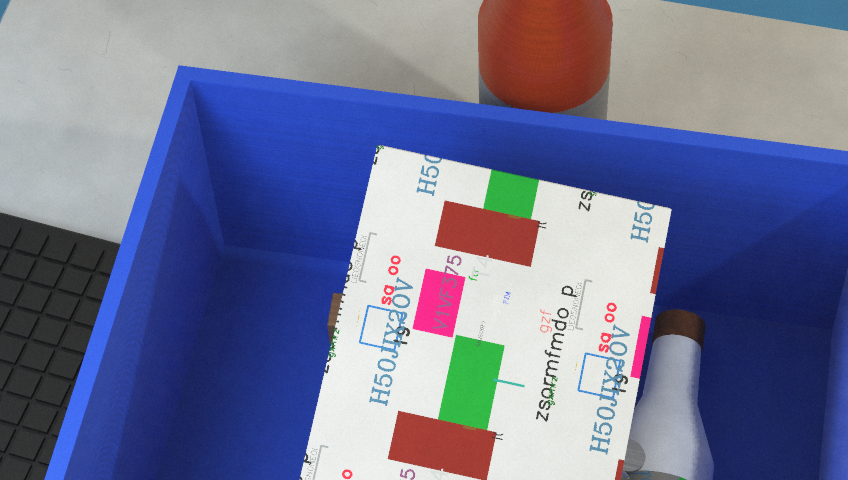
1. What is the distance between the camera and the point at [426, 453]?
roughly 1.02 m
2. How far from the camera would you say the point at [203, 390] is?
roughly 1.24 m
3. Which is the far one, the point at [828, 117] or the point at [86, 415]?
the point at [828, 117]
4. Is the point at [505, 243] farther from the camera than the point at [706, 267]?
no
5. From the point at [203, 390], how far is the point at [426, 453]?
roughly 0.26 m
6. Estimate depth: the point at [779, 450].
roughly 1.20 m
